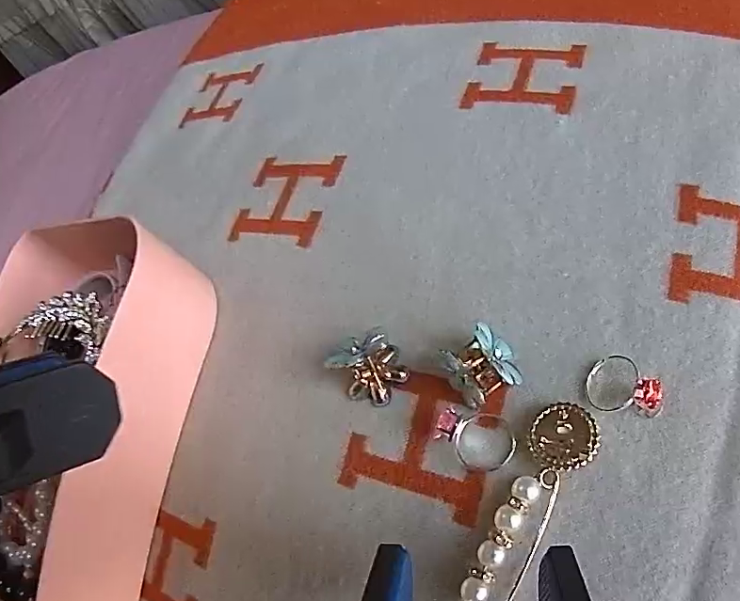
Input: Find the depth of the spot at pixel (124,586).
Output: 18.0 centimeters
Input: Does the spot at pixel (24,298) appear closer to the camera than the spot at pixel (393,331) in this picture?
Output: No
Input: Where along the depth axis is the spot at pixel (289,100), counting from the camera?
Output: 27.5 centimeters
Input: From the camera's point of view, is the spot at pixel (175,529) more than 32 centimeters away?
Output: No
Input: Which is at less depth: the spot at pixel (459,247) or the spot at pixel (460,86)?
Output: The spot at pixel (459,247)
